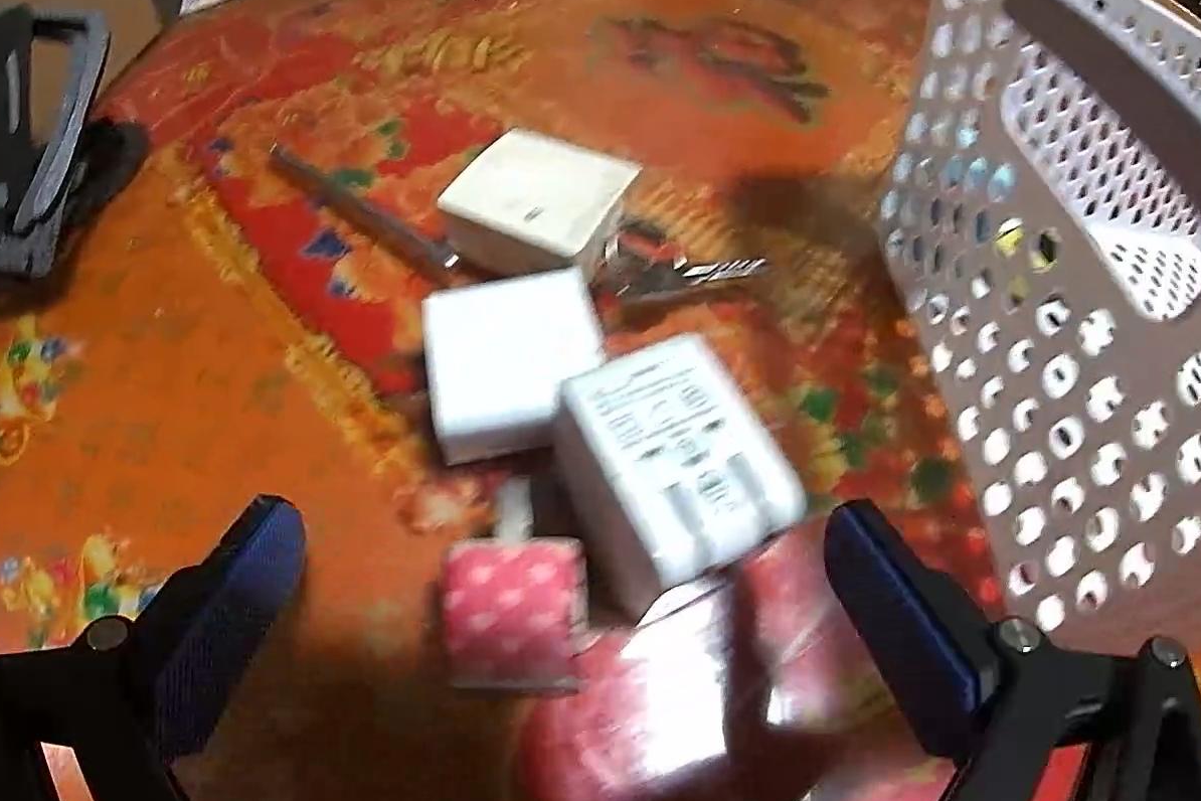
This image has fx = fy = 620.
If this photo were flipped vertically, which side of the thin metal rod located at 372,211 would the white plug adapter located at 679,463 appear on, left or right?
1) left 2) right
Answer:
2) right
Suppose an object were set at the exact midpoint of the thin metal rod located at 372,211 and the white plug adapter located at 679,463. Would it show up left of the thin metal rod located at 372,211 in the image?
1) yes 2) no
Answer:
2) no
